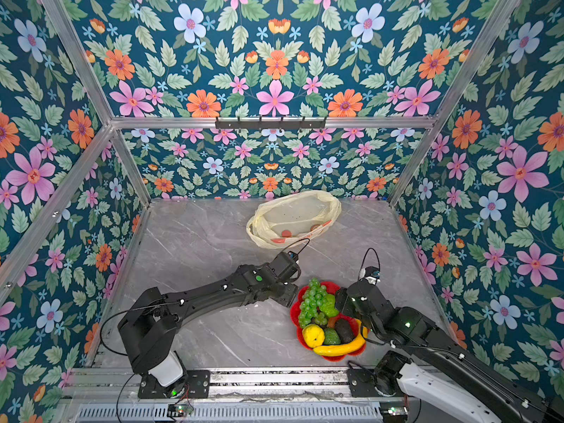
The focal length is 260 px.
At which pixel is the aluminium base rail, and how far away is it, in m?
(280, 385), 0.766 m
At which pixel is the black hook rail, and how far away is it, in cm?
(259, 124), 94.2 cm
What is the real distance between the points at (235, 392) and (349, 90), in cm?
101.7
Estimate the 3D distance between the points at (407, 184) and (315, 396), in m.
0.95
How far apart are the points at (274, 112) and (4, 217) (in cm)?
82.7
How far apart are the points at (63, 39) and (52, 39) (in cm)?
3.7
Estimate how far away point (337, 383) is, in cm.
76.7
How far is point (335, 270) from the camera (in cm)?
100.2
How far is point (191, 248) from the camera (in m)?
1.07
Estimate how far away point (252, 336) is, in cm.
84.5
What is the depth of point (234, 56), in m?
0.79
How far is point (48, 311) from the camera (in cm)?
71.1
